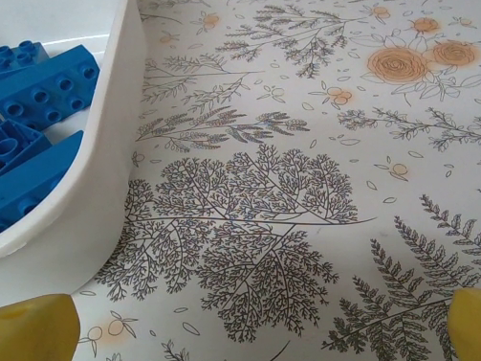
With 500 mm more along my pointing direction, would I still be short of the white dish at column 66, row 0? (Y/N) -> N.
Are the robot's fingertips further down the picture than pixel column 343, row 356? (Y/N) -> N.
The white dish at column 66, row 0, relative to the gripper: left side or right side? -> Left.
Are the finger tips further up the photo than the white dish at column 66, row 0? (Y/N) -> N.
